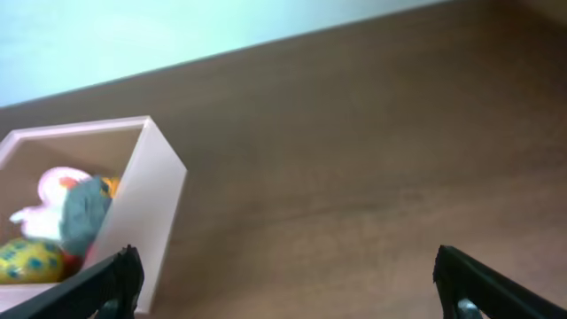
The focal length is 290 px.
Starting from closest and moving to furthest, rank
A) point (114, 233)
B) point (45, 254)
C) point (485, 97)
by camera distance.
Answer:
1. point (114, 233)
2. point (45, 254)
3. point (485, 97)

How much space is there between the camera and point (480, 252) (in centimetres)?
28.5

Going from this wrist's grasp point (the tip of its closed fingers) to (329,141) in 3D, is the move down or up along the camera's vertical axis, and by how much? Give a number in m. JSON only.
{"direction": "up", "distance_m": 0.059}

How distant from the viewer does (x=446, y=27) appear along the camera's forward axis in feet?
1.78

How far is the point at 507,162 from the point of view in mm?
343

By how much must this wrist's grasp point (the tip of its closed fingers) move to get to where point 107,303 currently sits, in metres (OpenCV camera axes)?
(-0.049, 0.006, -0.014)

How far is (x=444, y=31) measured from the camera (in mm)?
535

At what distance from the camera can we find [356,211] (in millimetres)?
332

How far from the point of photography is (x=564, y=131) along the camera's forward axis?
0.36 m

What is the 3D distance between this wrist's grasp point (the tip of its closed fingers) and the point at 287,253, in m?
0.23

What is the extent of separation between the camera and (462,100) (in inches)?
16.45

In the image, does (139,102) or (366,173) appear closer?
(366,173)

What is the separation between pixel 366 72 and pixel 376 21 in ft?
0.58

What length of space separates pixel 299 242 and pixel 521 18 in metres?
0.59

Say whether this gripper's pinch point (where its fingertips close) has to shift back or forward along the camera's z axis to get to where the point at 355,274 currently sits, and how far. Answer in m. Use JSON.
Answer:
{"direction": "forward", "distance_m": 0.194}

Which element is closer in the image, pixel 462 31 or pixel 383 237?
pixel 383 237

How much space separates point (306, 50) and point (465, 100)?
0.29 m

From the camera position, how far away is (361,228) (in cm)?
31.9

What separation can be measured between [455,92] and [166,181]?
1.413 feet

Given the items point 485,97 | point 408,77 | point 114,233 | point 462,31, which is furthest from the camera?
point 462,31

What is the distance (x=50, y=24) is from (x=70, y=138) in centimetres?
29.5

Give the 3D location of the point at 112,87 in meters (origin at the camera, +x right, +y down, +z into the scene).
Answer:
(-0.340, -0.144, 0.578)

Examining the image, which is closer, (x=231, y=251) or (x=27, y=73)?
(x=231, y=251)

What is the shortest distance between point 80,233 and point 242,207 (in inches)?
6.68

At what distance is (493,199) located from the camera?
1.040 ft

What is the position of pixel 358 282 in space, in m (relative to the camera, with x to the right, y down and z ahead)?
(0.077, 0.123, 0.284)

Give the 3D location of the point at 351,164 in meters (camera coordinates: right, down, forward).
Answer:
(0.092, 0.008, 0.375)
